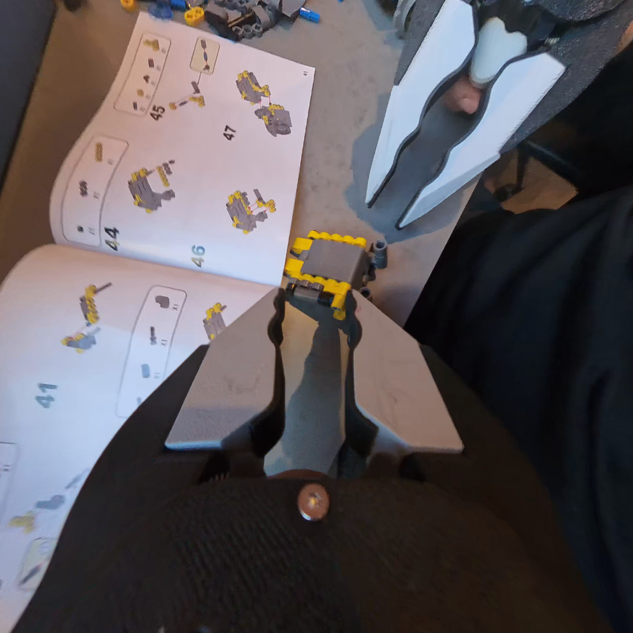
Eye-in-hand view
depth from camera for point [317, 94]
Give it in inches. 8 inches
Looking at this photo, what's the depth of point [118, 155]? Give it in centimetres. 16 centimetres
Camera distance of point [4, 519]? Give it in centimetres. 12 centimetres
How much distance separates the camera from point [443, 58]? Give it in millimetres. 142 millimetres
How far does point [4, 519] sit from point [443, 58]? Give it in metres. 0.31 metres
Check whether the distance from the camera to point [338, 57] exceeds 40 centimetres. no
